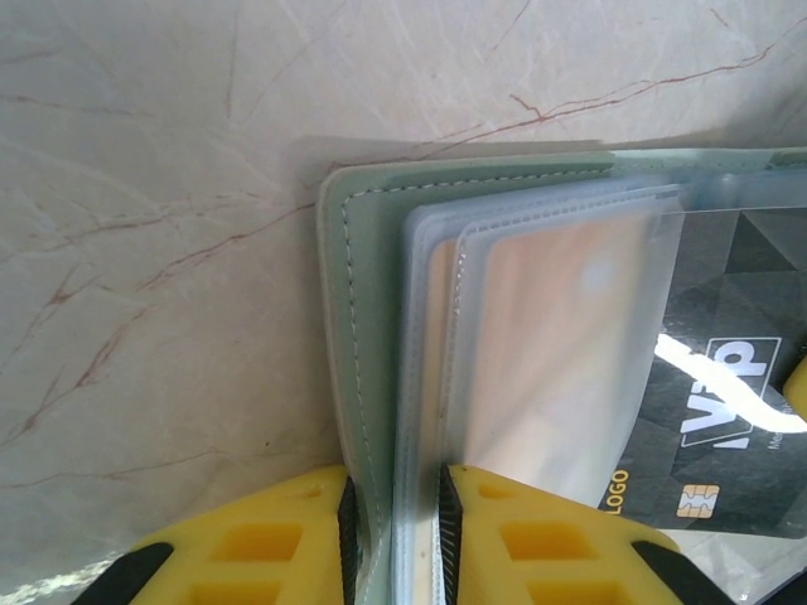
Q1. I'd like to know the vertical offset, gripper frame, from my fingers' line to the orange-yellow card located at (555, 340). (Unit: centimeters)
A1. up: 2.5

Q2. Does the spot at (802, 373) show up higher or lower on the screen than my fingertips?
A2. Higher.

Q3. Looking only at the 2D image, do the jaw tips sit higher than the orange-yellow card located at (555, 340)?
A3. No.

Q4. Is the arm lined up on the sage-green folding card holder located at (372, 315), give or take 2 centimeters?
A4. No.

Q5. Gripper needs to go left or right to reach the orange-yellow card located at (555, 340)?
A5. right

